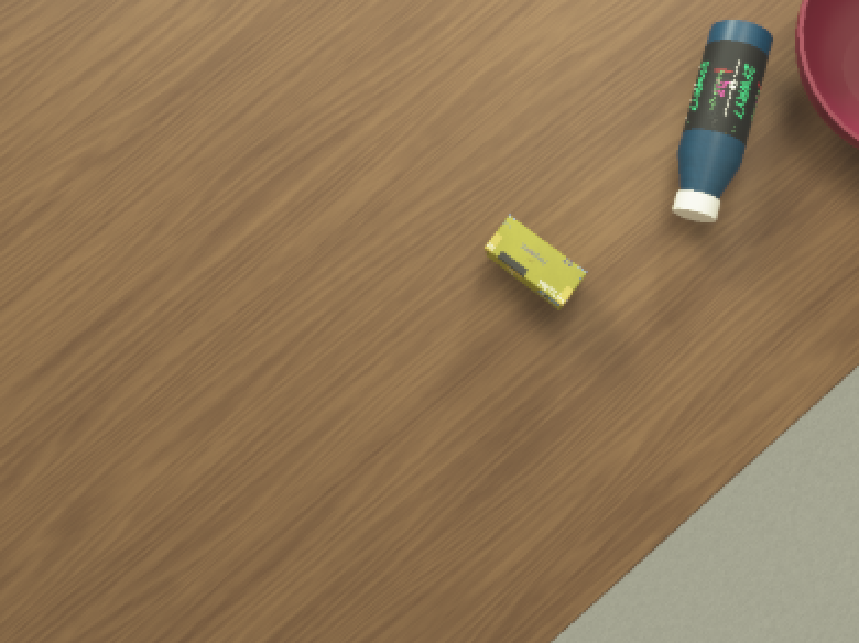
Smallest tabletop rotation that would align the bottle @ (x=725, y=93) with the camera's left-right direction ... 74°
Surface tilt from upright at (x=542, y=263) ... 90°
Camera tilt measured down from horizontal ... 83°
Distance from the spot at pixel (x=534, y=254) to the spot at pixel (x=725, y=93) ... 168 mm
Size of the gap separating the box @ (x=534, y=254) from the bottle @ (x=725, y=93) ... 76 mm
